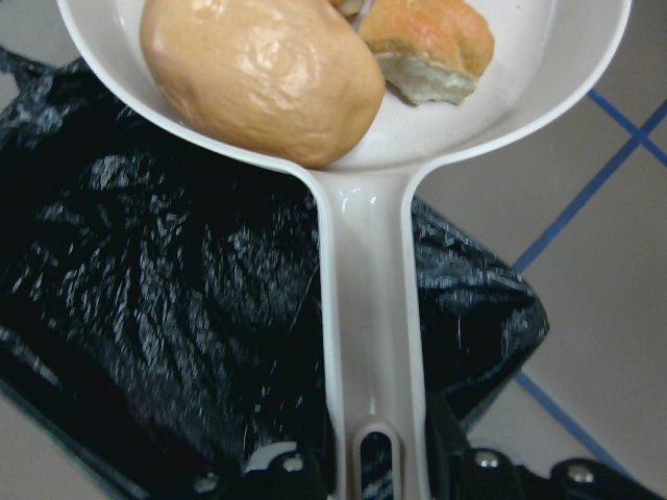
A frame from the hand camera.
* **the spot at (x=137, y=33) depth value:** 7.6 inches
* **the spot at (x=429, y=354) or the spot at (x=604, y=190) in front:** The spot at (x=429, y=354)
* **sensor-to-spot at (x=221, y=304) distance:** 12.8 inches
* **the spot at (x=124, y=261) → the spot at (x=429, y=354) length:** 8.3 inches
* **the spot at (x=101, y=290) depth:** 12.5 inches
* **depth of the spot at (x=268, y=264):** 13.0 inches
* **distance camera to the spot at (x=124, y=261):** 12.7 inches
